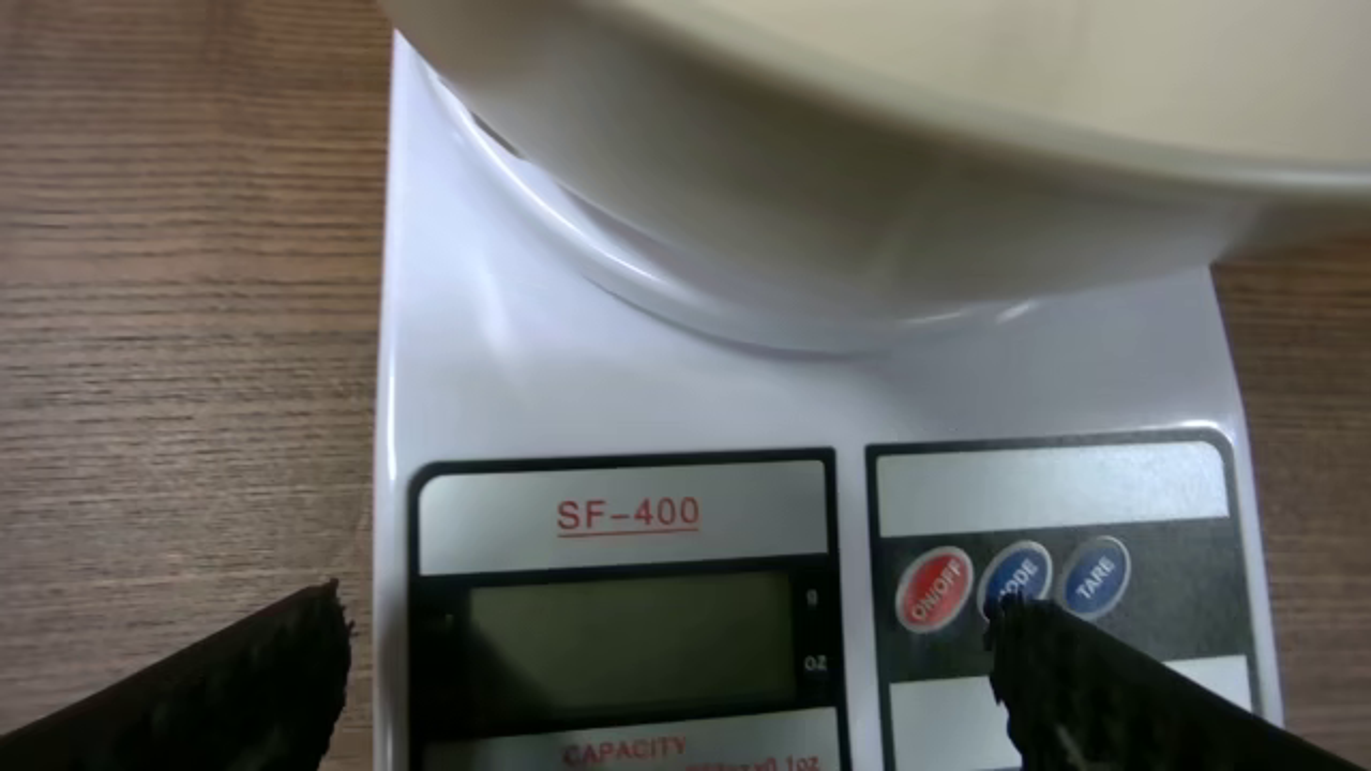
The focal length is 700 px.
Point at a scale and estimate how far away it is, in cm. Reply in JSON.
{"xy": [707, 525], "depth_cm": 11.1}
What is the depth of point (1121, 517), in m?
0.119
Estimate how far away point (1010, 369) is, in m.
0.121
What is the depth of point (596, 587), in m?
0.108
